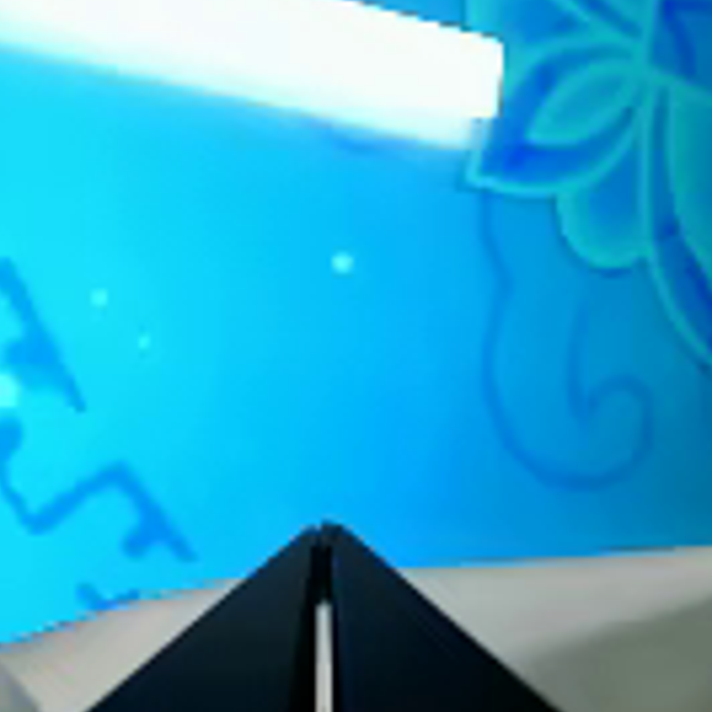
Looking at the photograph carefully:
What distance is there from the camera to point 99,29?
317 millimetres

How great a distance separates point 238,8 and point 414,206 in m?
0.072

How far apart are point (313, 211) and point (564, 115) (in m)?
0.087

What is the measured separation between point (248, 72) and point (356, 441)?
4.05 inches

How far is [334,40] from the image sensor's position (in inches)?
13.66

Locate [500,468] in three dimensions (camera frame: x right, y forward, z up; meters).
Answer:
(0.042, 0.375, -0.033)

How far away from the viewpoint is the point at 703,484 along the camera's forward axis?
1.349 ft

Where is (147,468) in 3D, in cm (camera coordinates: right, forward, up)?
(-5.3, 32.6, -2.9)

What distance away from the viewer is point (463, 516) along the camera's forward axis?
37.0cm

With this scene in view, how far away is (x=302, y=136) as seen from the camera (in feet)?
1.125

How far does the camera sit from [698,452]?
1.342 ft

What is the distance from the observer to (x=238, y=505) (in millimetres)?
338

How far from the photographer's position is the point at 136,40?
32.2 centimetres

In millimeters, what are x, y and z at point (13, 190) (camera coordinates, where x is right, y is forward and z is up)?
(-83, 308, 40)

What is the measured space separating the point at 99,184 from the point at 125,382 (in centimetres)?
5.0

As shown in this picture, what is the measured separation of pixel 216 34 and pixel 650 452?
183 mm

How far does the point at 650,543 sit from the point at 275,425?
0.133 meters

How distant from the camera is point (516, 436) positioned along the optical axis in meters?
0.377
